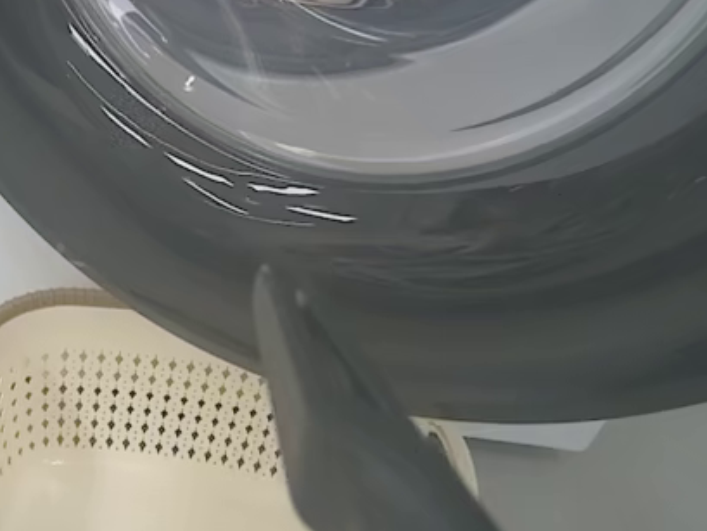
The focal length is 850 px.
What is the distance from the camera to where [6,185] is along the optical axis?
0.400m

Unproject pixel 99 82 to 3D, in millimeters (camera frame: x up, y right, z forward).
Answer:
(88, -121, 393)

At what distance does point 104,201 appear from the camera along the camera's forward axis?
40.0 centimetres

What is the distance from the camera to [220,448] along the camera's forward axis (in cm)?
60.2

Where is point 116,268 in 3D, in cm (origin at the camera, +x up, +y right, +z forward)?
(-0.4, -11.5, 41.0)

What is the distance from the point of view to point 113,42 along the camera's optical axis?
15.57 inches

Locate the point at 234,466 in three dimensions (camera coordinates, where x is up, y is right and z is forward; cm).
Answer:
(-13.9, -8.3, 61.0)

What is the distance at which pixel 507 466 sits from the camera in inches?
26.56

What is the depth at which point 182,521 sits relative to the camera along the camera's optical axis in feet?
1.900

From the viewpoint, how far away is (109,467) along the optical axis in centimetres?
58.6

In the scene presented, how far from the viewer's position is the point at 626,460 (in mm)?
713

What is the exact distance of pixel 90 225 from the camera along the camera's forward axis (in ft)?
1.327
